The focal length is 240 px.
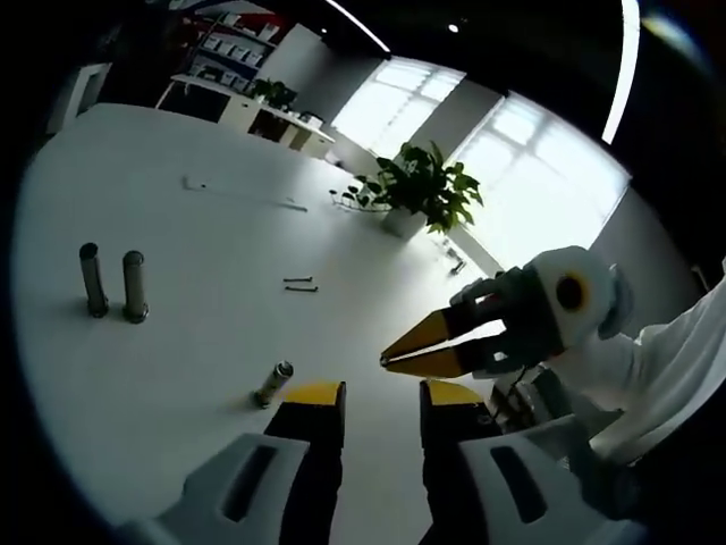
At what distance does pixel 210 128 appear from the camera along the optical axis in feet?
1.801

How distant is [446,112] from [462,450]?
3267 mm

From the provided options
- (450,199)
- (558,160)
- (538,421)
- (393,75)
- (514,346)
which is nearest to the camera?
(514,346)

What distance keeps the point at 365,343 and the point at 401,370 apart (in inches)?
7.32

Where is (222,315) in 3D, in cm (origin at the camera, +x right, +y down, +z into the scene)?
(-15.8, 3.8, 20.6)

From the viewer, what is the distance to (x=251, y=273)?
277mm

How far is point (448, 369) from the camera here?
14.3cm

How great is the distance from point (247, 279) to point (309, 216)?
287mm

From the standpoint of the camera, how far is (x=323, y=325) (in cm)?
29.8

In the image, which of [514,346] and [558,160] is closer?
[514,346]

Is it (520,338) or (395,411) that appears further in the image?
(395,411)

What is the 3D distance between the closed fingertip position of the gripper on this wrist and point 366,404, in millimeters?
151

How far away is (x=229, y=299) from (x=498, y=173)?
2.737m

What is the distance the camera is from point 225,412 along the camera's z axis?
0.460ft

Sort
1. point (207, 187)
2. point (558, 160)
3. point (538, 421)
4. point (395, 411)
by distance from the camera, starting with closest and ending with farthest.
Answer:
point (395, 411) → point (207, 187) → point (538, 421) → point (558, 160)

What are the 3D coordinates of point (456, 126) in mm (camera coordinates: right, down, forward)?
(934, -1800, 2362)

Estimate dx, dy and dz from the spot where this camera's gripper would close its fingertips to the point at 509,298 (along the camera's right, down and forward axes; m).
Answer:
(0.096, -0.043, 0.047)

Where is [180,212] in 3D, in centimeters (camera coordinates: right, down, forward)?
(-28.3, -9.3, 25.1)

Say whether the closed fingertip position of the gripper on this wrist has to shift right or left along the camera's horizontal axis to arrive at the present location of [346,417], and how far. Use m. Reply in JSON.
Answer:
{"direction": "left", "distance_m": 0.035}

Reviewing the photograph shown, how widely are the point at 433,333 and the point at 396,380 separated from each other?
0.600ft

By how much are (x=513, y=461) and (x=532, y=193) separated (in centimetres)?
268.9

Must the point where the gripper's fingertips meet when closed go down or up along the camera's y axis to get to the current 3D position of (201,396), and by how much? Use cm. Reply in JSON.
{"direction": "down", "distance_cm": 3.6}

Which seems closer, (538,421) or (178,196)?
(178,196)

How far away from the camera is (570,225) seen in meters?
1.816

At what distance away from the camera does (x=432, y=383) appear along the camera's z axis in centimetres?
10.0

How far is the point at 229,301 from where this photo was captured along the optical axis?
0.225 meters

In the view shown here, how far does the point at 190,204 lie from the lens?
274mm
